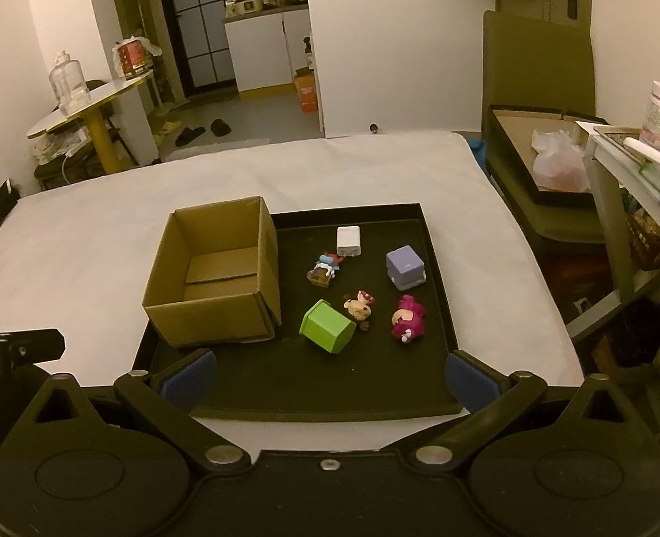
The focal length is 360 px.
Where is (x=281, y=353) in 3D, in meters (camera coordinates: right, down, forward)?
(-0.060, 0.104, 0.430)

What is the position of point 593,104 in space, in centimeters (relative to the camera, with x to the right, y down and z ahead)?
(77.0, -47.8, 75.0)

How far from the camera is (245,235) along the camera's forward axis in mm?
541

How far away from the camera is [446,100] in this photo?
1602 millimetres

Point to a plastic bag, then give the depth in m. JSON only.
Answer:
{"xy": [554, 161], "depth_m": 0.598}

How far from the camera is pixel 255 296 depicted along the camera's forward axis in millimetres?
376

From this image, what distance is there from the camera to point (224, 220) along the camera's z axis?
52.2 cm

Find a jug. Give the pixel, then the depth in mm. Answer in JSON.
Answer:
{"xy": [81, 101], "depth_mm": 814}

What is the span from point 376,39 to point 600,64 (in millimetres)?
1041

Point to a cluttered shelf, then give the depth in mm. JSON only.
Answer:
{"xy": [609, 153], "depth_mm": 302}

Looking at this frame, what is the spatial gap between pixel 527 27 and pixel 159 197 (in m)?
1.040

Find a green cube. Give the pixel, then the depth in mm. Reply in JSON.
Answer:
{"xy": [328, 325], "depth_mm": 400}

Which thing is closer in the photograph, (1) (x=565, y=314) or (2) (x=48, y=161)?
(1) (x=565, y=314)

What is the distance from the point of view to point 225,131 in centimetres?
214.3

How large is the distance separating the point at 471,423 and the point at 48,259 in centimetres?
91.7

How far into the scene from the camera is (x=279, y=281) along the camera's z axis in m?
0.516

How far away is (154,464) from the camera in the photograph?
4.9cm

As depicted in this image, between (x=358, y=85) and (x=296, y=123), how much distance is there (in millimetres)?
650

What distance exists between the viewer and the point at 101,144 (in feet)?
3.575

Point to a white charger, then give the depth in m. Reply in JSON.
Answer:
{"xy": [347, 242], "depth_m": 0.530}

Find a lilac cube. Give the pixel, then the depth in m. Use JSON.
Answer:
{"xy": [404, 264], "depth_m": 0.459}

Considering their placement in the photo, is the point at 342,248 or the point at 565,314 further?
the point at 565,314

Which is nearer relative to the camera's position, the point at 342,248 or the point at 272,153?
the point at 342,248
